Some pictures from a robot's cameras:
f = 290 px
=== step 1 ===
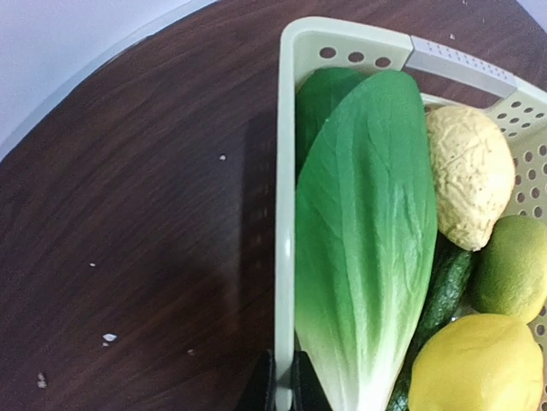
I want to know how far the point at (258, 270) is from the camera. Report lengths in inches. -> 6.6
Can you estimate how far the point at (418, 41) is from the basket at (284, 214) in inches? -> 4.4
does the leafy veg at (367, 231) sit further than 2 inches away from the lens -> yep
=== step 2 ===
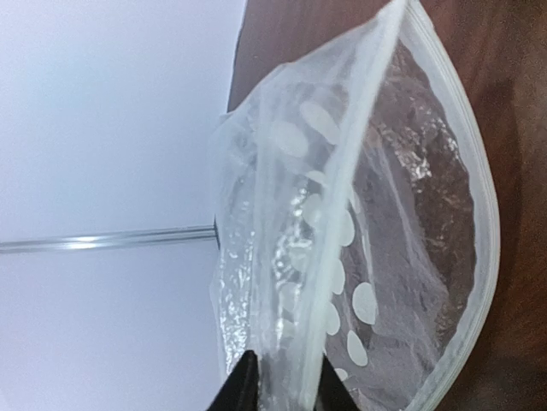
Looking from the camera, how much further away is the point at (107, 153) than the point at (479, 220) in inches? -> 18.0
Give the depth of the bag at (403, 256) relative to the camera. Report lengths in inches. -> 5.8
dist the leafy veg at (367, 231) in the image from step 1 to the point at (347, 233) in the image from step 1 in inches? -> 0.3
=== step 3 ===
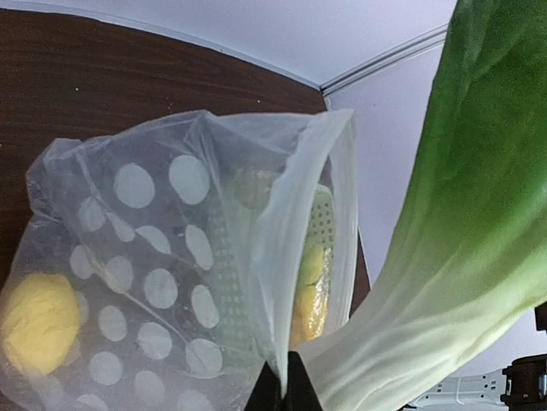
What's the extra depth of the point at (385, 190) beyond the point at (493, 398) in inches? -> 15.3
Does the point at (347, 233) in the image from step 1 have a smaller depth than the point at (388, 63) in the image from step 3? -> yep
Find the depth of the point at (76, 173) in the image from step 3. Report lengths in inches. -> 9.9
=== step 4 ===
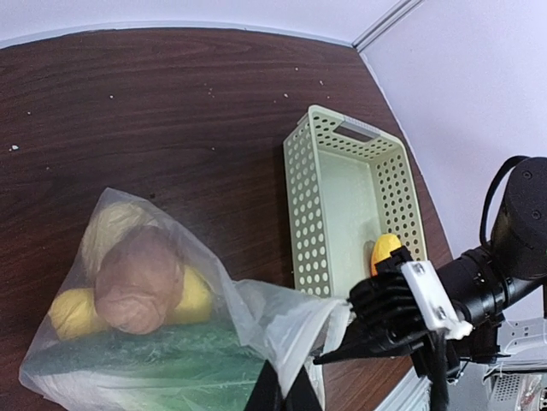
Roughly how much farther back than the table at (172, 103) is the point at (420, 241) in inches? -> 2.9
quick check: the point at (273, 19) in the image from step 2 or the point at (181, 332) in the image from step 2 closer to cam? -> point at (273, 19) in the image from step 2
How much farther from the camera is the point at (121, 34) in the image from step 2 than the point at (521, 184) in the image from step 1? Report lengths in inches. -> 9.1
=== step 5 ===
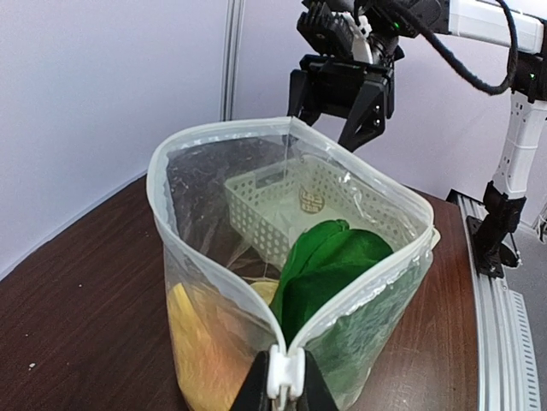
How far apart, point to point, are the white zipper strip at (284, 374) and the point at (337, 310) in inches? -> 1.2
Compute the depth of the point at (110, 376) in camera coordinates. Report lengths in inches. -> 9.9
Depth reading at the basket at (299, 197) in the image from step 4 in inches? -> 14.4
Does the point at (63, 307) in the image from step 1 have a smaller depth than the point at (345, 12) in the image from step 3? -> yep
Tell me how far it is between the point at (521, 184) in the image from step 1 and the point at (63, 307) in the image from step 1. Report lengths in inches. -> 13.6
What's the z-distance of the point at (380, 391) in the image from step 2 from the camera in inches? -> 6.3
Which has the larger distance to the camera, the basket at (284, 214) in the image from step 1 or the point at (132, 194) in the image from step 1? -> point at (132, 194) in the image from step 1
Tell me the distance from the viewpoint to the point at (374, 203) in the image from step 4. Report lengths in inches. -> 19.6
